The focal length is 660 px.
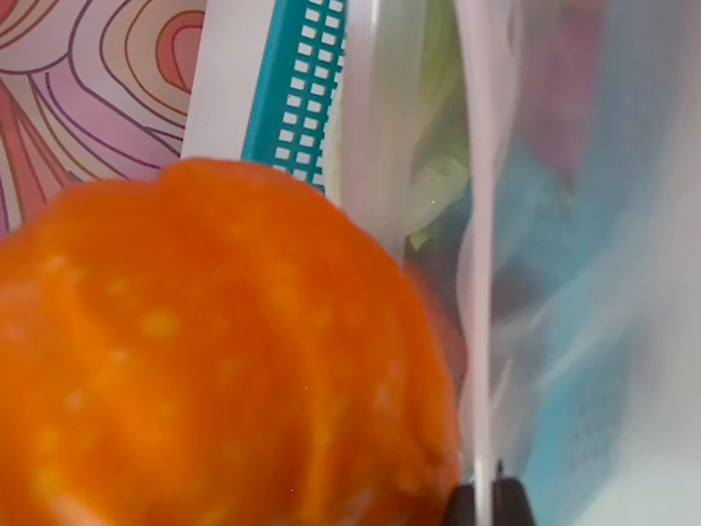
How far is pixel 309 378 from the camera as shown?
0.257 feet

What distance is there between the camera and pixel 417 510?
3.57 inches

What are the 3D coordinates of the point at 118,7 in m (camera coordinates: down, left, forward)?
(-0.274, 0.251, 0.772)

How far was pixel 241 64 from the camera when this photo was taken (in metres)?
0.691

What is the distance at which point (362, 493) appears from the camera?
0.083 meters

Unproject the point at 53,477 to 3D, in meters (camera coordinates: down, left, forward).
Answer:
(0.017, 0.026, 0.072)

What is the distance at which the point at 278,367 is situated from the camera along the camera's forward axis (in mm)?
77

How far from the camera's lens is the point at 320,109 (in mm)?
438

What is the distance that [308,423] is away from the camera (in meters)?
0.078

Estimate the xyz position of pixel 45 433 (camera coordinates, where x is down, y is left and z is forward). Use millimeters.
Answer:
(14, 27, 73)

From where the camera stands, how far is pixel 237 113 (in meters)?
0.681

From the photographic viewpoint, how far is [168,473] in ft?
0.233
